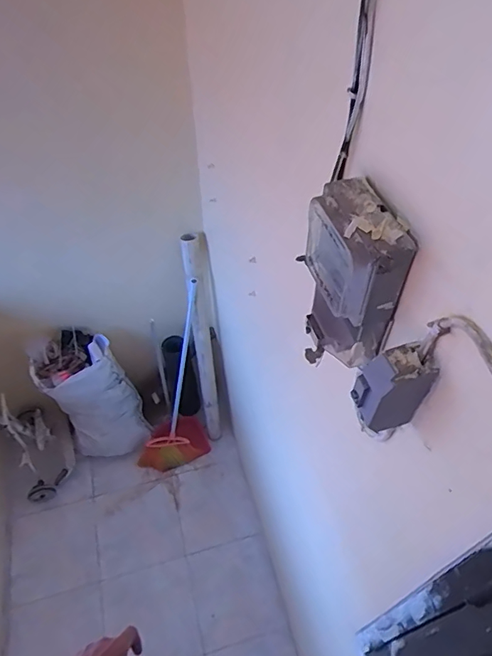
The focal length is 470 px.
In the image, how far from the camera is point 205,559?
2420 mm

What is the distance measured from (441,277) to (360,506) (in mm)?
2188

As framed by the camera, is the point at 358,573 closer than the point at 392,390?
No

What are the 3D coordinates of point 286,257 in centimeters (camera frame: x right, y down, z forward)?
(17.6, -31.0, 204.5)

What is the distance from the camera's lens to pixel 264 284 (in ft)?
7.081

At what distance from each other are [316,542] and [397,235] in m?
2.293

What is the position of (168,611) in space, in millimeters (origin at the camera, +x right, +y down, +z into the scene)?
(-378, 1375, 2266)

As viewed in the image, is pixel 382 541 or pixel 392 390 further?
pixel 382 541

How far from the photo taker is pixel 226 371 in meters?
2.580

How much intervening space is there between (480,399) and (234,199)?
1456mm

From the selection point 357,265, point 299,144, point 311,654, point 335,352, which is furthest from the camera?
point 311,654

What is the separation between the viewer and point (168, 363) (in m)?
2.606

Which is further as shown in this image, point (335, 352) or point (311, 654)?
point (311, 654)

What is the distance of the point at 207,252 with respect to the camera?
79.91 inches

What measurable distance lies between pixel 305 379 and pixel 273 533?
32.29 inches

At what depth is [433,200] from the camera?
52.4 centimetres

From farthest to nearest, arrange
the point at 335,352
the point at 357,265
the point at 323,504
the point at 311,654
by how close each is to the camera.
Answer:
the point at 323,504
the point at 311,654
the point at 335,352
the point at 357,265

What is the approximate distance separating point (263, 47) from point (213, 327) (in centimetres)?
134.5

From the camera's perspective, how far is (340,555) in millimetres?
2383

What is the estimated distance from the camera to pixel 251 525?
2.476 metres

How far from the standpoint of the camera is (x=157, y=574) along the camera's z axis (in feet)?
7.816

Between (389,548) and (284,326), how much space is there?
1231 millimetres

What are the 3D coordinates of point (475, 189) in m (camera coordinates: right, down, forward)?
(0.242, -0.146, 0.492)
